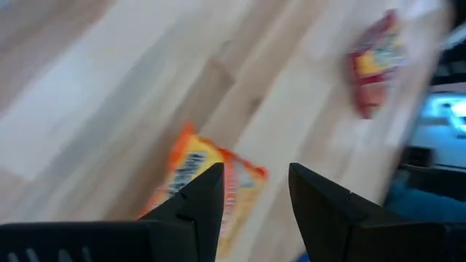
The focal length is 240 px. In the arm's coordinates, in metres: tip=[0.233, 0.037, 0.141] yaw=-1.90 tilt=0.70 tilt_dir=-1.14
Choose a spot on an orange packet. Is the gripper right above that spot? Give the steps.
Orange packet: at (196, 167)
Going straight down, the gripper lands at: (182, 168)
Gap right in the picture ≈ 0.012 m
Gap up in the picture ≈ 0.001 m
Picture right, in the arm's axes = (cos(yaw), sin(yaw)) = (cos(-1.90), sin(-1.90)) = (-0.323, -0.946)
Picture up, in the arm's axes = (-sin(yaw), cos(yaw)) = (0.946, -0.323)
Move = gap right × picture right + gap up × picture up = 0.012 × (-0.323, -0.946) + 0.001 × (0.946, -0.323) = (-0.003, -0.012) m
Target = tip + move = (0.233, 0.037) + (-0.003, -0.012) = (0.230, 0.025) m
Length of the move = √((-0.003)² + (-0.012)²) = 0.012 m
Lined up (within 0.02 m)? 0.012 < 0.02, so yes
